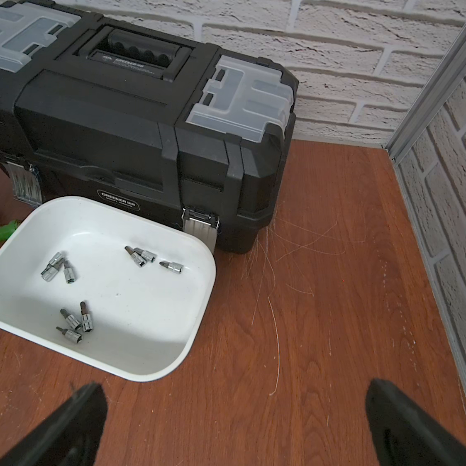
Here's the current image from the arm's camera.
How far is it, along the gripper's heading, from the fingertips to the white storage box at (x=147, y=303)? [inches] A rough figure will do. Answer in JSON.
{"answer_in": 9}
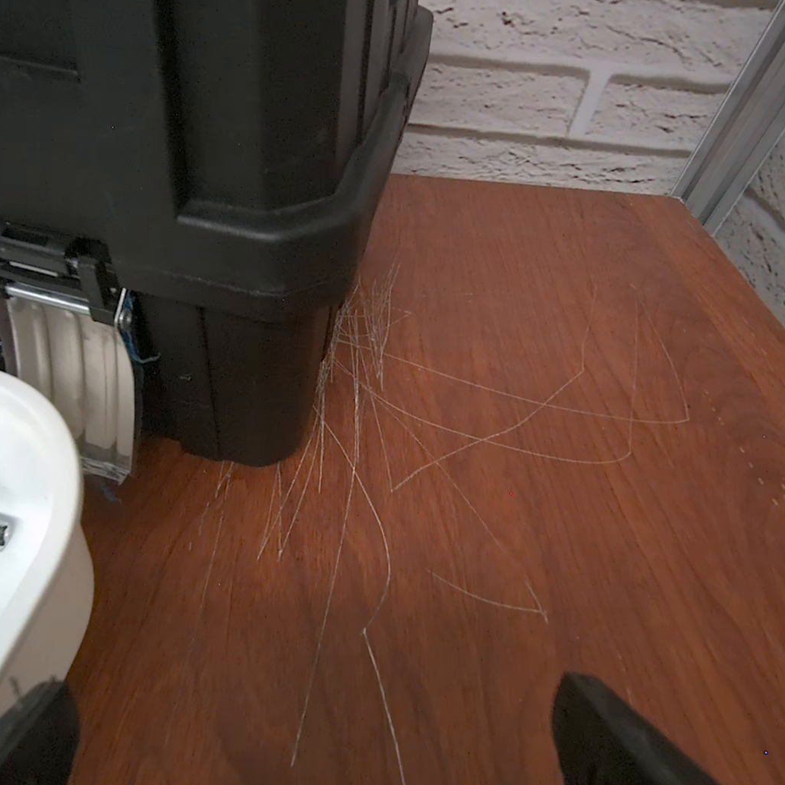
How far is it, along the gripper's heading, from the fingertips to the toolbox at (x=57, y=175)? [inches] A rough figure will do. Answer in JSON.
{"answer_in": 3}
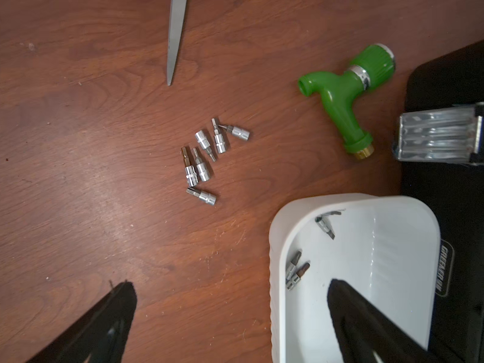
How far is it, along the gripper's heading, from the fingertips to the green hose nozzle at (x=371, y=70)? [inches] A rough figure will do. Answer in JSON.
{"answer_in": 6}
